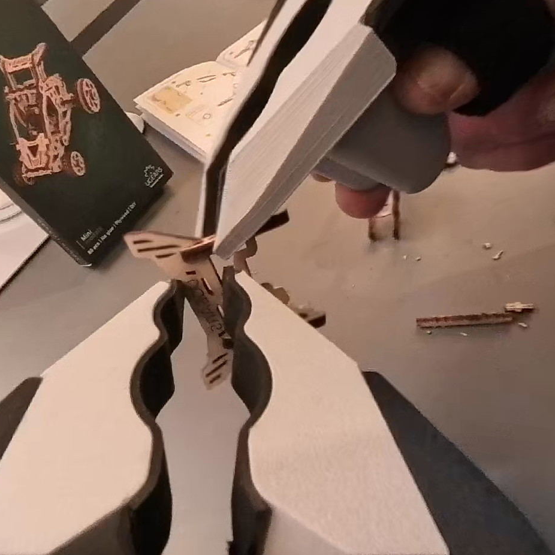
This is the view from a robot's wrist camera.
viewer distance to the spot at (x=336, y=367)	9.8 cm
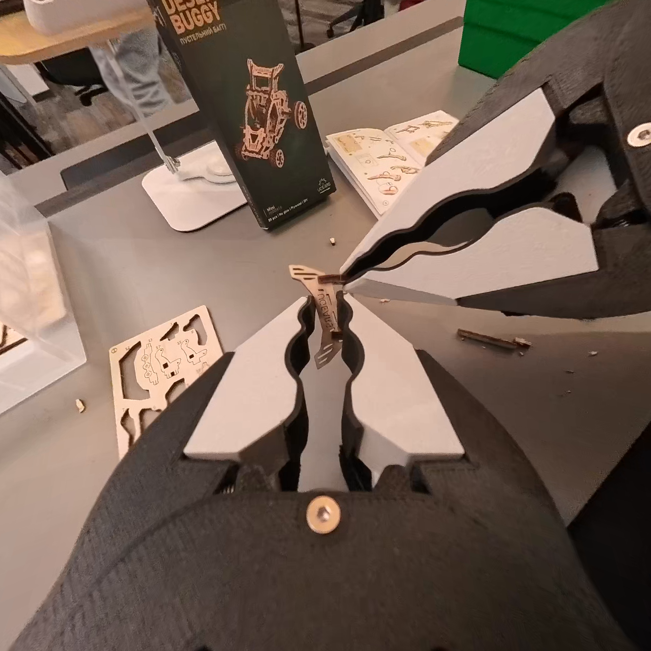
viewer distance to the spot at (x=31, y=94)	260.8 cm
